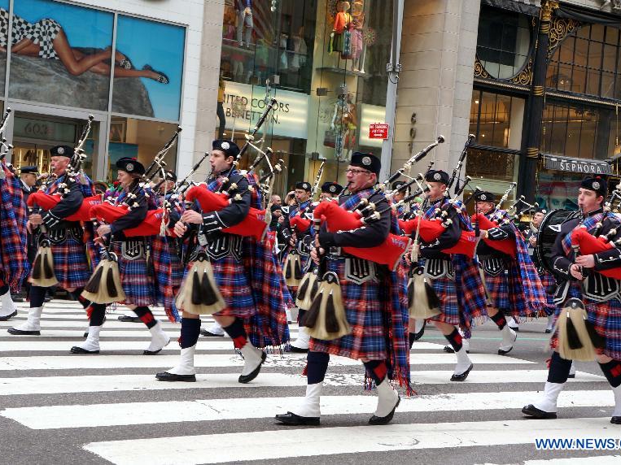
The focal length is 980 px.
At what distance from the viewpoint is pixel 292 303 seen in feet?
34.4

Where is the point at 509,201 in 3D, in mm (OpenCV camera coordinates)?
(5354, -841, 26331)

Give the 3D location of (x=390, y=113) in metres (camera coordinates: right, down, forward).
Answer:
(1.46, -2.18, 17.93)

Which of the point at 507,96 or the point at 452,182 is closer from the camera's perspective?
the point at 452,182

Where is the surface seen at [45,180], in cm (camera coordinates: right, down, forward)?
(-304, -59, 1116)

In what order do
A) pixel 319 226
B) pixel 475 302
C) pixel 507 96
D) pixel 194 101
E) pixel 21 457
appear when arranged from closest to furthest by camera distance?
1. pixel 21 457
2. pixel 319 226
3. pixel 475 302
4. pixel 194 101
5. pixel 507 96

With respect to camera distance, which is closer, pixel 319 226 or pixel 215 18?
pixel 319 226

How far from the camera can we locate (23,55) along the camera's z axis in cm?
1632

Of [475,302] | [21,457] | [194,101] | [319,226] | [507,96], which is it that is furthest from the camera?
[507,96]

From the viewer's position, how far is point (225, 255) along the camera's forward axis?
24.2ft

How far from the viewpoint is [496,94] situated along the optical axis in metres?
25.7

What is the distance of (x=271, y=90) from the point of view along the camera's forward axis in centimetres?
2072

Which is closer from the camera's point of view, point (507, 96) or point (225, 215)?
point (225, 215)

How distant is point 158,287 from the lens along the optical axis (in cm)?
871

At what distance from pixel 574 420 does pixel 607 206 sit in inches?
62.1

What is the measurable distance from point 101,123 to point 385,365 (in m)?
12.2

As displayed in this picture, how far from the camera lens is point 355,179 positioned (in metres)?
6.42

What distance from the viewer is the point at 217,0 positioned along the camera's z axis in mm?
18913

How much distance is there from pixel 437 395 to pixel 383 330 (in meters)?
1.64

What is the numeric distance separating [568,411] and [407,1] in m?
17.9

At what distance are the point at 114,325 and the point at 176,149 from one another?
789 centimetres

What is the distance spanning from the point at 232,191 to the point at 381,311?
62.2 inches

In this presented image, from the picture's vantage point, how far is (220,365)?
834 cm
